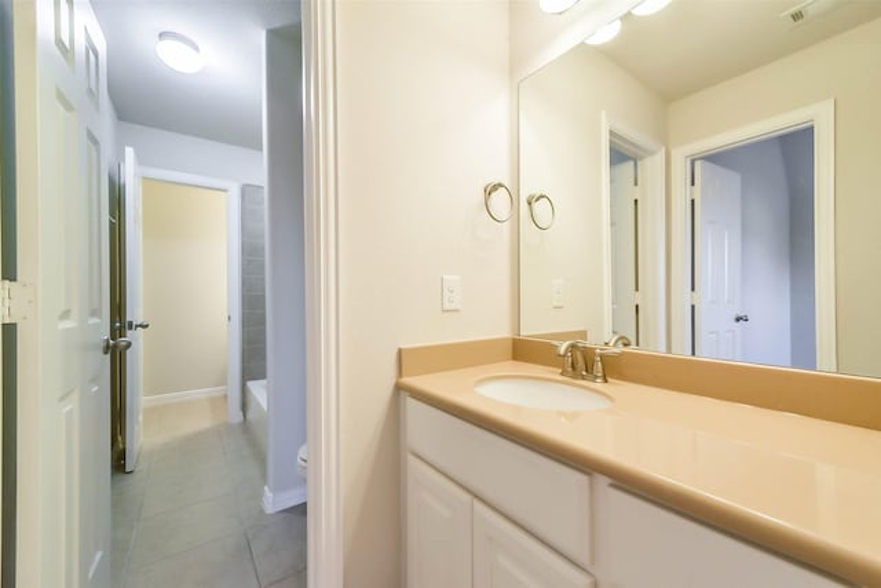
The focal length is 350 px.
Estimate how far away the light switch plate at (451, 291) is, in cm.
116.9
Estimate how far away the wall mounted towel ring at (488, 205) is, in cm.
130.2
